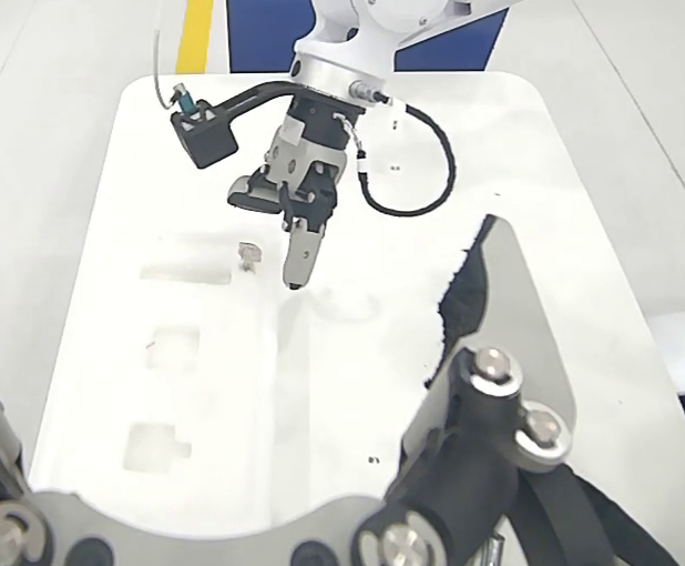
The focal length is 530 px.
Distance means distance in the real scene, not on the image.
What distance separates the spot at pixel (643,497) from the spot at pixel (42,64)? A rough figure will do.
72 in
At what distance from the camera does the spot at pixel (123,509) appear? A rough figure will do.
17 in
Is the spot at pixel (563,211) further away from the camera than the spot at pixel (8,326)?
No
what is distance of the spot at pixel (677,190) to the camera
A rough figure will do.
63 in
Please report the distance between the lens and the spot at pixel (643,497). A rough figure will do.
21 in
